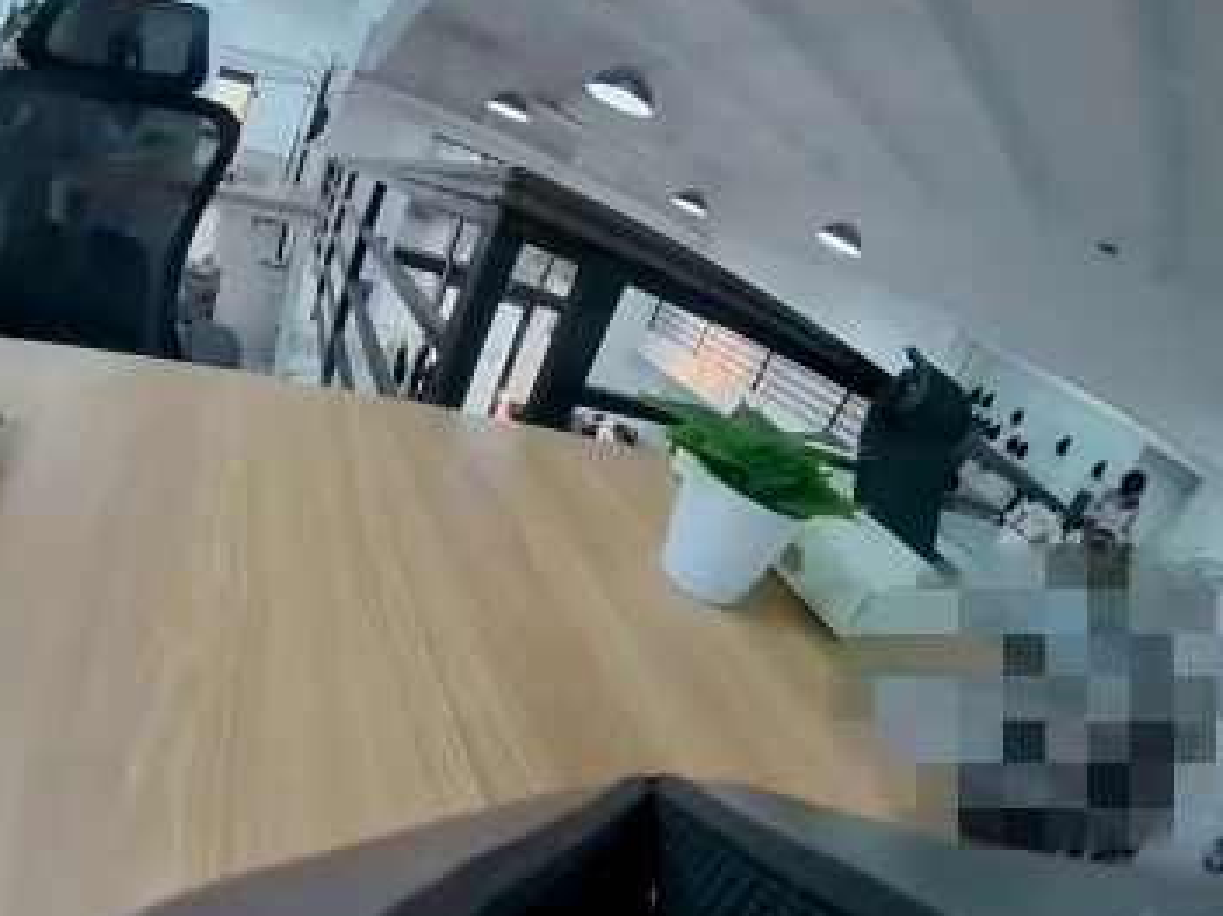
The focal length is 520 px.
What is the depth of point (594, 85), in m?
3.25
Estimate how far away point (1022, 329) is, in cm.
471.4
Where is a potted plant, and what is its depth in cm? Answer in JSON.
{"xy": [757, 482], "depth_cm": 37.4}
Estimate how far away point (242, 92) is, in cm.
312.8
